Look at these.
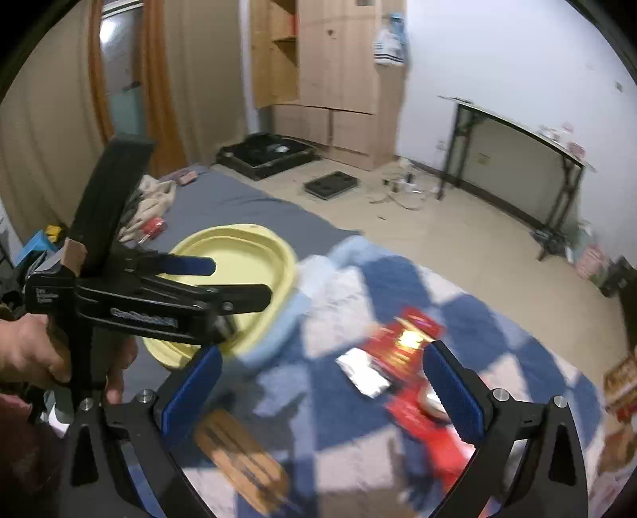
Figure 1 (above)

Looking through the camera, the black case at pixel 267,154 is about 6 feet away.
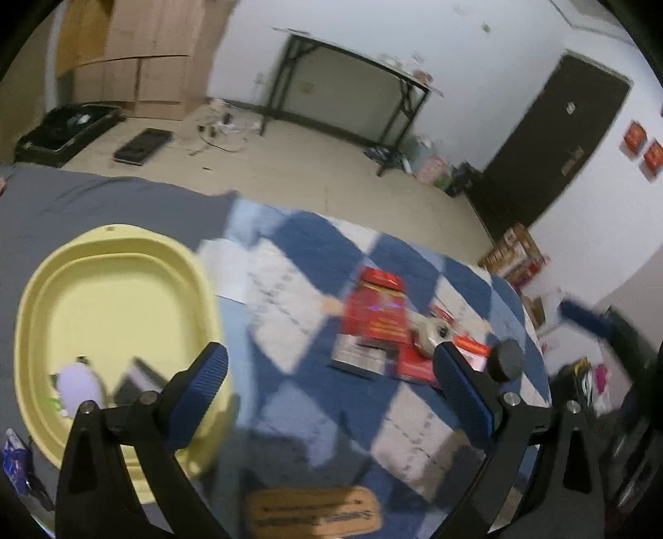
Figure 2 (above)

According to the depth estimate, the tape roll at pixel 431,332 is 1 foot from the camera.
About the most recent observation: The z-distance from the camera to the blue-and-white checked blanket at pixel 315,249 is 1 foot.
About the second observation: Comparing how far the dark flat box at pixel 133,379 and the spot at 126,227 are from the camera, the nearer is the dark flat box at pixel 133,379.
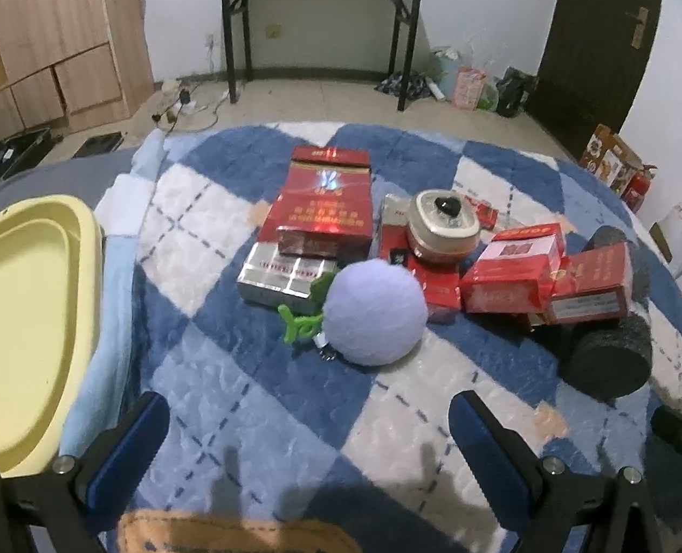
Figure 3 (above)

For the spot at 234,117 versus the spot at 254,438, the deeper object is the spot at 234,117.
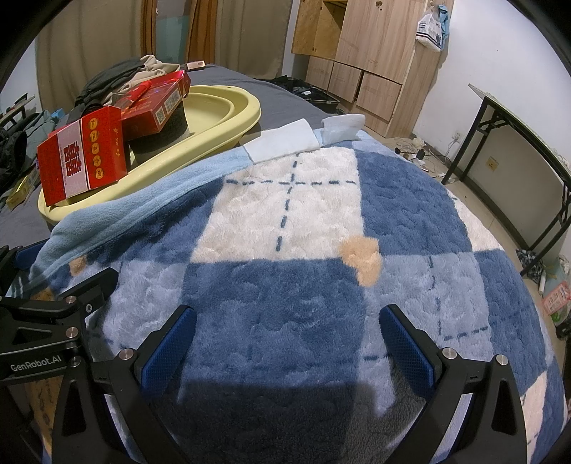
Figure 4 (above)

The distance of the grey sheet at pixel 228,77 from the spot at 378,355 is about 2 feet.
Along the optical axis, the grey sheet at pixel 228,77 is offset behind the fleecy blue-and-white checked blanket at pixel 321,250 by 1 foot.
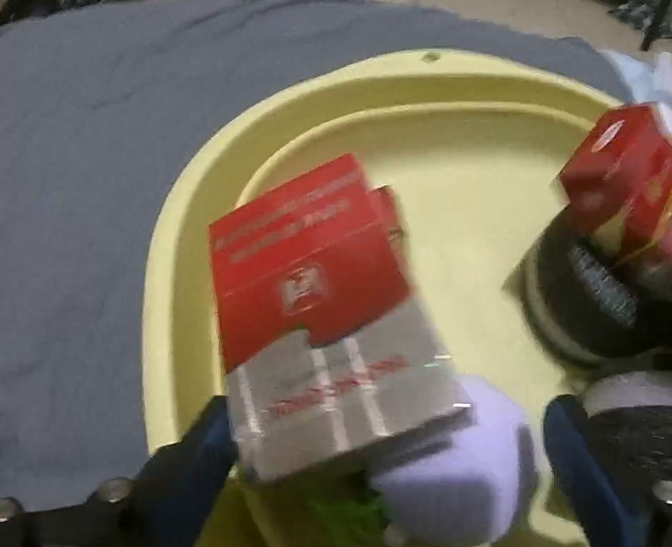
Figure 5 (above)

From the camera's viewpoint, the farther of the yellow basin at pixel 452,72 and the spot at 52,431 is the yellow basin at pixel 452,72.
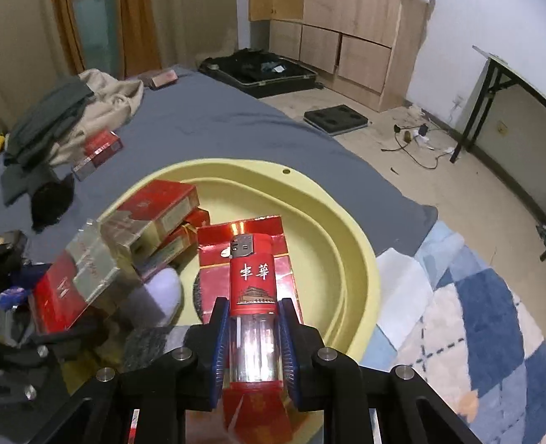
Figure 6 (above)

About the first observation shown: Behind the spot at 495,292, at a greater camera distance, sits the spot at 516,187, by 1 foot.
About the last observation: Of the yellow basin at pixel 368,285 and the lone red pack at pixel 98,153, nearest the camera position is the yellow basin.
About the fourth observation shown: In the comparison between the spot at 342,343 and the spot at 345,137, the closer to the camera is the spot at 342,343.
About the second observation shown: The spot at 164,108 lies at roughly 4 feet from the camera.
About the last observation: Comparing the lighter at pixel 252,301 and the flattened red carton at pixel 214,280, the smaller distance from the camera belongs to the lighter.
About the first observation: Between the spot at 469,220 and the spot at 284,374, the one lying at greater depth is the spot at 469,220.
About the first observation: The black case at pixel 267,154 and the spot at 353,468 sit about 6 feet from each other.
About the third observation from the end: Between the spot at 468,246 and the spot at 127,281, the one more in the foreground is the spot at 127,281.
